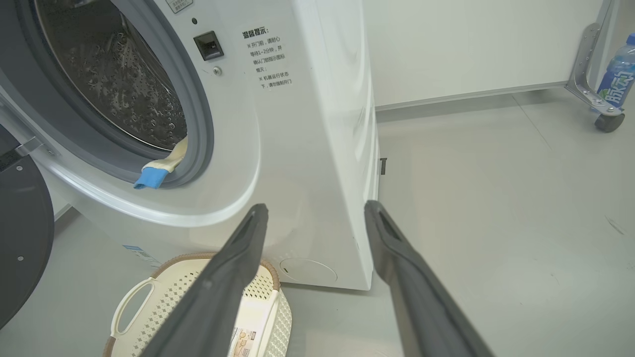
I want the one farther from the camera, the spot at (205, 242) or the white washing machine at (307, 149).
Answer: spot at (205, 242)
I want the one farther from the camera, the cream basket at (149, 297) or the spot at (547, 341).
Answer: cream basket at (149, 297)
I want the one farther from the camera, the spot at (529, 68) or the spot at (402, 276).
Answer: spot at (529, 68)
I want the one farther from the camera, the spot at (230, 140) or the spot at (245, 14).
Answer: spot at (230, 140)
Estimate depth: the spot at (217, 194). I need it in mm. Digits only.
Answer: 371
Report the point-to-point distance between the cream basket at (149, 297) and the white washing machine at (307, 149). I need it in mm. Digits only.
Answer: 462
